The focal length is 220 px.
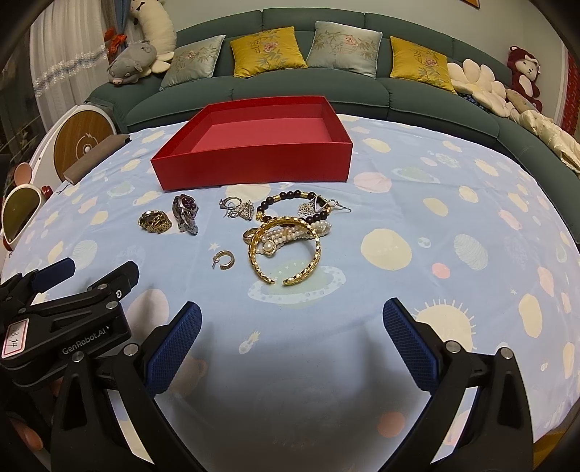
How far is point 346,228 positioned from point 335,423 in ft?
0.535

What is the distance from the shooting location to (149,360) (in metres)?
0.059

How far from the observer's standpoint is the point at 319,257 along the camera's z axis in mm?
173

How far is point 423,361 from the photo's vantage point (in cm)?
6.4

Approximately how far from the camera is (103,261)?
186 mm

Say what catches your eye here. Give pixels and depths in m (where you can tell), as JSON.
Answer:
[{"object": "pearl bracelet", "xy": [290, 234]}, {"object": "gold hoop earring", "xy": [224, 260]}, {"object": "gold ring", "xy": [249, 235]}, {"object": "dark bead bracelet", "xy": [290, 207]}, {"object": "silver watch", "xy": [186, 212], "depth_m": 0.219}, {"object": "empty red box", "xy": [254, 163], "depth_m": 0.238}]

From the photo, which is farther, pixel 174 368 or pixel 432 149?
pixel 432 149

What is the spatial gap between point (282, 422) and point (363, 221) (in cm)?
18.4

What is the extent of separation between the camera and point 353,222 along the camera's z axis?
0.685ft

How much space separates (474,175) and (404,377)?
351 mm

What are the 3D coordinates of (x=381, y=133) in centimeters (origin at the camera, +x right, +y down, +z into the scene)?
(16.9, -18.9, 35.8)

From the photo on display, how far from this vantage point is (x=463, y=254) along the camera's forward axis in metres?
0.175

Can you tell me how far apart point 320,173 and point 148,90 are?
4.951ft

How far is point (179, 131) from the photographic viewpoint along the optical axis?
28.4cm

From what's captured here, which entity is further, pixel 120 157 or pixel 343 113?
pixel 343 113

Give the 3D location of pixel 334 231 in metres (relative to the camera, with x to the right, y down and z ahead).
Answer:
(0.040, -0.003, 0.203)

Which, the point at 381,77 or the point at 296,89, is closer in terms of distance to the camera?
the point at 296,89

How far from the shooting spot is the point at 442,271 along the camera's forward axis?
165mm
